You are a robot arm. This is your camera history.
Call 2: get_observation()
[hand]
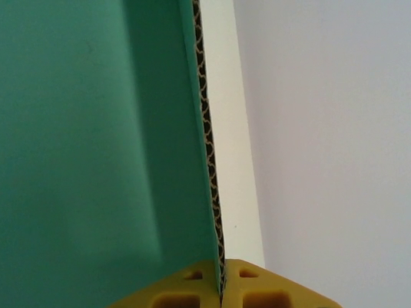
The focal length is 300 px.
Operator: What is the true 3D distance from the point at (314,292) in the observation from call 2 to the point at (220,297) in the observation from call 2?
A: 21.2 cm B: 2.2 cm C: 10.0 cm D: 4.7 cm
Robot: B: 2.2 cm
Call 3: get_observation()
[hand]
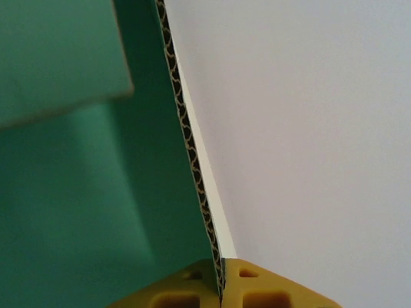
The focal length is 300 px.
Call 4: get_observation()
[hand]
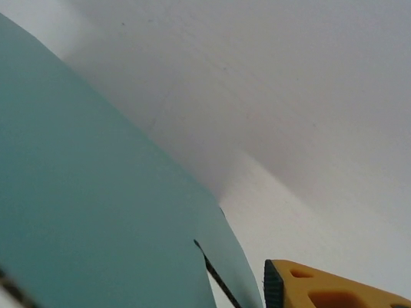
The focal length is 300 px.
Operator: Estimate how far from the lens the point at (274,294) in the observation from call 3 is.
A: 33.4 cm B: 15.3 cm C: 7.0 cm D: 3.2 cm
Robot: C: 7.0 cm
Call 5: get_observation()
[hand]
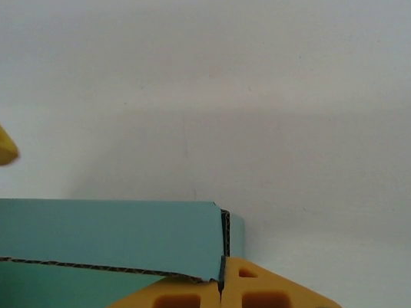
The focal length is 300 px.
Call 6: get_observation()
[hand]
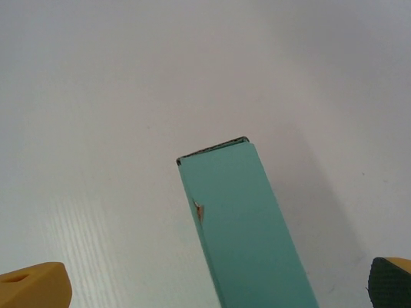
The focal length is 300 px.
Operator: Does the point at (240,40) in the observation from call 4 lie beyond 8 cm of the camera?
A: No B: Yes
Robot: B: Yes
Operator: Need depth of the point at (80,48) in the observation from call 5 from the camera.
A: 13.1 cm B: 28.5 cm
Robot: B: 28.5 cm
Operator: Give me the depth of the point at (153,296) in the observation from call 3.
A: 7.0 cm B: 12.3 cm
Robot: A: 7.0 cm
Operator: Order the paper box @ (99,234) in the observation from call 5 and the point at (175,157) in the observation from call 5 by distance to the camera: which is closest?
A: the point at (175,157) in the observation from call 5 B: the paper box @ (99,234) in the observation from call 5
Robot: B: the paper box @ (99,234) in the observation from call 5
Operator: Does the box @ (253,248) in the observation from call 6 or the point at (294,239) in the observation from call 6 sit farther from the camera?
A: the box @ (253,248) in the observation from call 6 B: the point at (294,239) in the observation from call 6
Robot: B: the point at (294,239) in the observation from call 6
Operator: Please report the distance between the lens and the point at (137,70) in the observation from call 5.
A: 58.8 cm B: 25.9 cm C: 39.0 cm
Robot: B: 25.9 cm
